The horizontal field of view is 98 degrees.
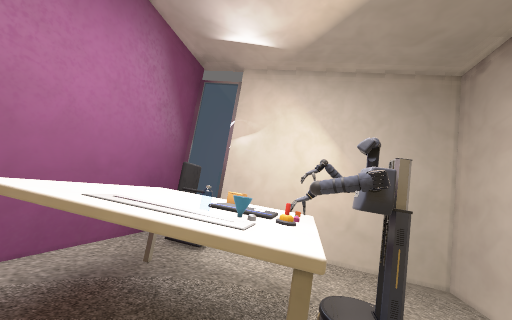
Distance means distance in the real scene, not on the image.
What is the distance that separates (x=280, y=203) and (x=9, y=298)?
2.891 metres

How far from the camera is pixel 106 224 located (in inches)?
104.29

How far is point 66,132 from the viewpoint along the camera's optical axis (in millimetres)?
2091

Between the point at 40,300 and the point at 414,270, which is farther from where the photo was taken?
the point at 414,270

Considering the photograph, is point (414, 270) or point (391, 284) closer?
point (391, 284)

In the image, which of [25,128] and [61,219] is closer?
[25,128]

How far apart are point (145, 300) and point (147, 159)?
6.661ft

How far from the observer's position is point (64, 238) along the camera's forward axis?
2202 millimetres

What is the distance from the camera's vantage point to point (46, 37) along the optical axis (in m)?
1.847

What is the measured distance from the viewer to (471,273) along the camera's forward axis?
256.2 cm

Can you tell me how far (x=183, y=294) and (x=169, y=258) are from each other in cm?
78.1

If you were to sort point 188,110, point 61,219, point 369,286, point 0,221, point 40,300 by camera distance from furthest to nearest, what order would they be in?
point 188,110 > point 369,286 > point 61,219 > point 0,221 > point 40,300

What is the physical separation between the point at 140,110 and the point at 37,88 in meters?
1.125

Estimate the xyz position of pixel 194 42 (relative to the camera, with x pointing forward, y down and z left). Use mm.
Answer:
(3534, -1863, 975)

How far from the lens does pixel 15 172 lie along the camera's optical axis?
5.804 feet

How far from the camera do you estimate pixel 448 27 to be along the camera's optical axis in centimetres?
247.3

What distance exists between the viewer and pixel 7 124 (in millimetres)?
1686

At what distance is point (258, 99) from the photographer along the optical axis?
3910mm

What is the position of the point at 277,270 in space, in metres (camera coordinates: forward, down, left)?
(2.609, 1.294, -0.252)

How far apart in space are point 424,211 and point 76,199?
3.799 m

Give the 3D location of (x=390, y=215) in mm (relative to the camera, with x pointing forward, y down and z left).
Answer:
(1324, 330, -799)

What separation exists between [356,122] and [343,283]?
227.5 cm

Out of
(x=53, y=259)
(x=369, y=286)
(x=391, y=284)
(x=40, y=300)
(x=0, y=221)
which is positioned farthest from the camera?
(x=369, y=286)
